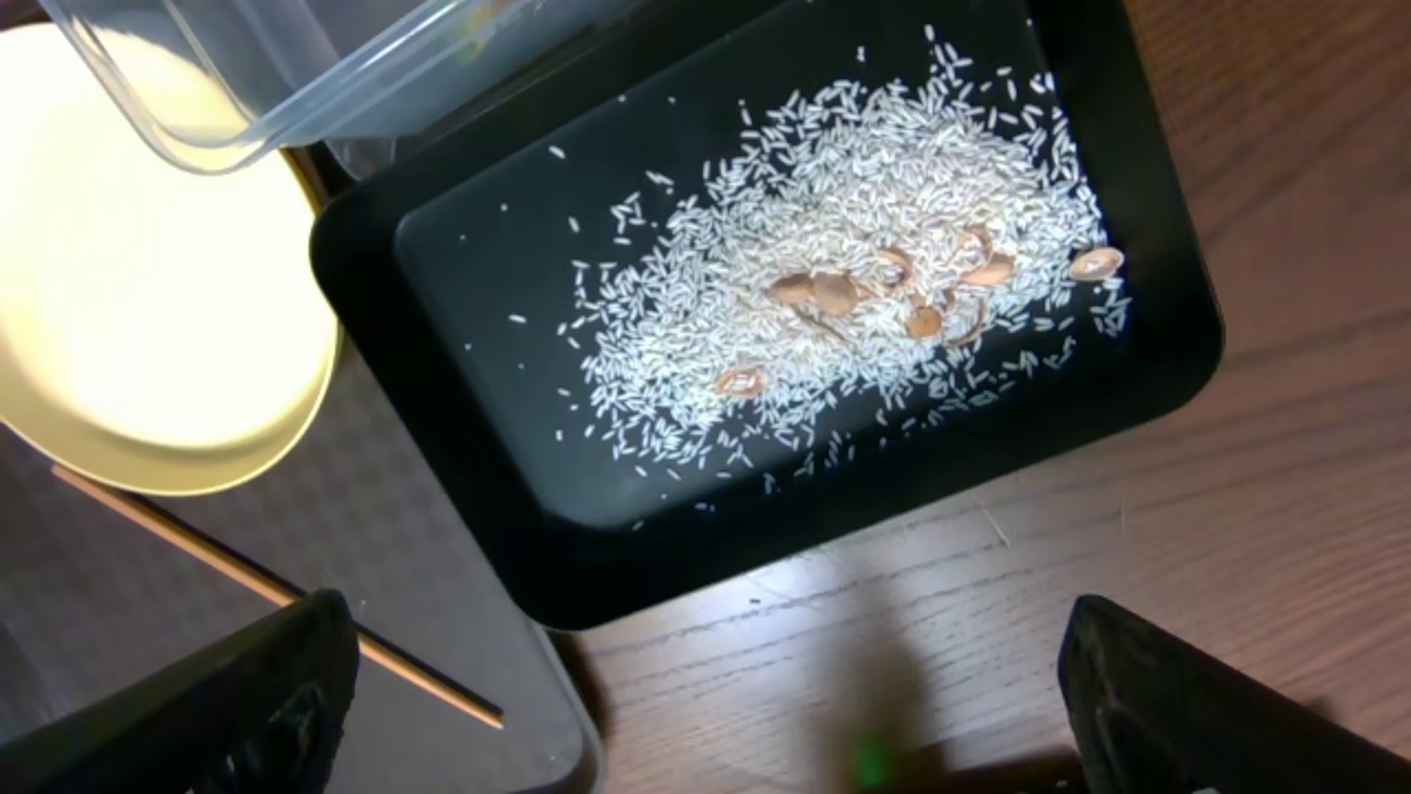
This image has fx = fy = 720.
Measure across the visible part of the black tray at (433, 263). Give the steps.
Real size ~ 27.1 cm
Opposite edges: (396, 404), (1155, 119)
Size in the image = sqrt((1155 - 396)**2 + (404 - 119)**2) = 811 px
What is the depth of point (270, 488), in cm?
32.5
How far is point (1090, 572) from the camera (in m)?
0.300
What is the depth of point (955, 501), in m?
0.297
